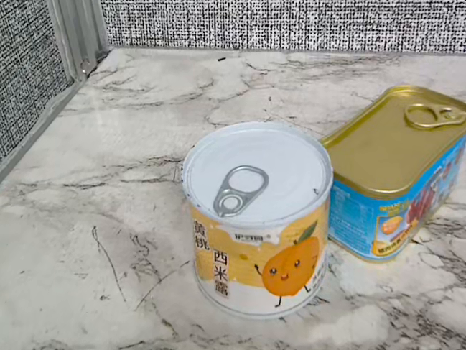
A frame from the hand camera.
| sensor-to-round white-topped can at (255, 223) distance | 21 centimeters |
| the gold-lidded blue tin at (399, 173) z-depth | 24 centimeters |
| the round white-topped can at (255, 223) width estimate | 6 centimeters |
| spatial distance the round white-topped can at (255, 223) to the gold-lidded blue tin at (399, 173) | 9 centimeters |
